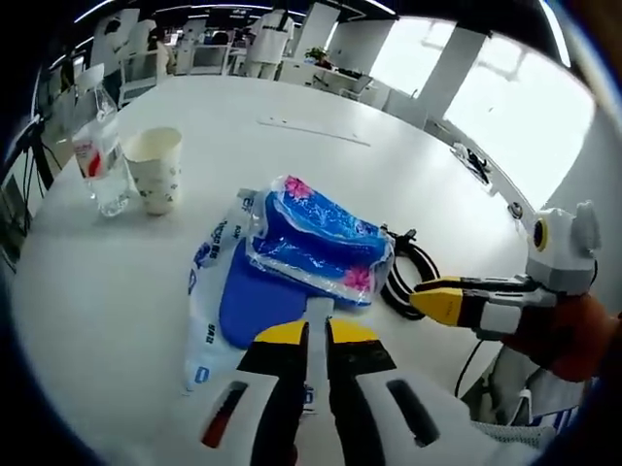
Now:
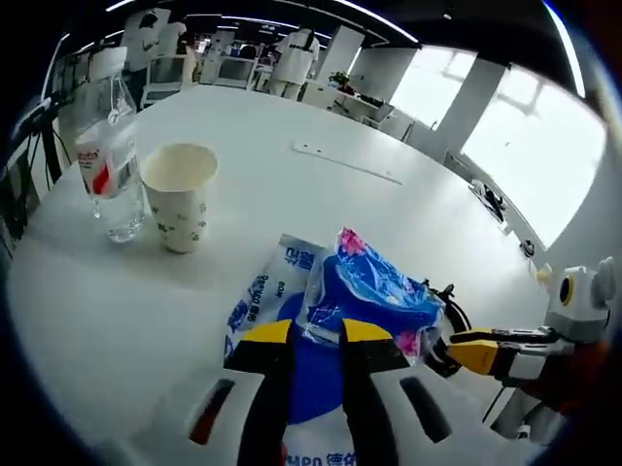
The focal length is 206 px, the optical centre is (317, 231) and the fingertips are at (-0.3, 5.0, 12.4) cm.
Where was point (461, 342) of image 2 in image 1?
[424, 290]
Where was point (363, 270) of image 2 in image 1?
[309, 210]
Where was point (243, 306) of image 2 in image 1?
[206, 246]
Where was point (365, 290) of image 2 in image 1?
[306, 224]
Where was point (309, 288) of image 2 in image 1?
[252, 221]
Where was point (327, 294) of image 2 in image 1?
[270, 228]
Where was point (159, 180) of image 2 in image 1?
[138, 153]
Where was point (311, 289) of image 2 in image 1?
[254, 223]
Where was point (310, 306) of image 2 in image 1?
[255, 237]
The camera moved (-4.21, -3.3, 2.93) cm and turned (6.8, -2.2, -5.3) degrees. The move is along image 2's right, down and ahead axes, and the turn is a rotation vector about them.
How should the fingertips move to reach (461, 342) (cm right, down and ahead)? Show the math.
Match in image 1: (424, 290)
Lens distortion: too large to triangulate
Estimated depth: about 14.5 cm
Right of the camera: about 14.3 cm
Down from the camera: about 11.0 cm
Offset = (right, down, depth) - fingertips = (14.3, 11.0, 14.5) - (-0.3, 5.0, 12.4) = (14.6, 6.0, 2.1) cm
If I closed now, would that point be between the fingertips? no
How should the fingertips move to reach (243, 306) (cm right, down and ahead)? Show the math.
Match in image 1: (206, 246)
Lens distortion: too large to triangulate
Estimated depth: about 14.7 cm
Right of the camera: about -5.8 cm
Down from the camera: about 5.9 cm
Offset = (right, down, depth) - fingertips = (-5.8, 5.9, 14.7) - (-0.3, 5.0, 12.4) = (-5.5, 0.9, 2.3) cm
If I closed now, would that point be between the fingertips? no
